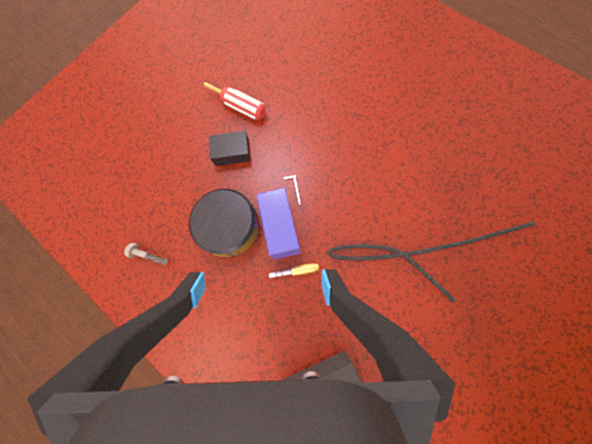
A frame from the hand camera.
Where along the depth axis is the plug at (x=297, y=270), counting from the camera? (in inches)
Answer: 13.1 inches
If I'm looking through this camera, how far away is the can at (x=223, y=223)? (in inches)
Answer: 13.0 inches
Between the block at (x=278, y=224) and the spot at (x=547, y=434), what's the distance? (in inches)
Answer: 14.6 inches
